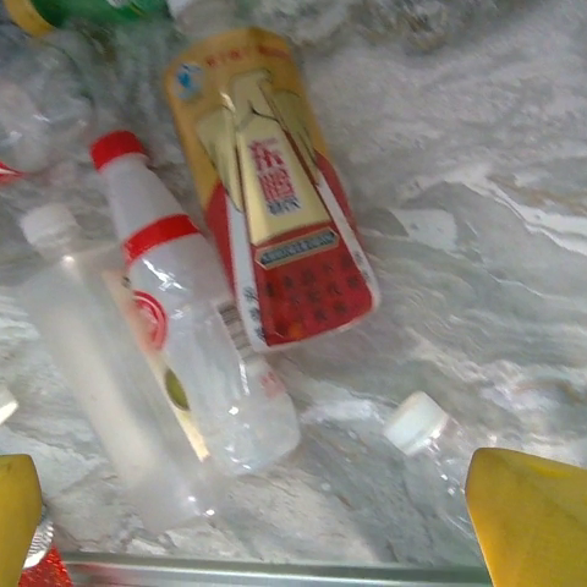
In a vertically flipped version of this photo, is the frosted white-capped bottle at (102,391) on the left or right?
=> left
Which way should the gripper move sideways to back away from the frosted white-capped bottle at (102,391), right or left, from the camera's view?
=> right
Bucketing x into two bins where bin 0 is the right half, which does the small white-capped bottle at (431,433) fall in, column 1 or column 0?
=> column 0
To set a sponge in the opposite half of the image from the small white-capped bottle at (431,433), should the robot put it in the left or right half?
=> left
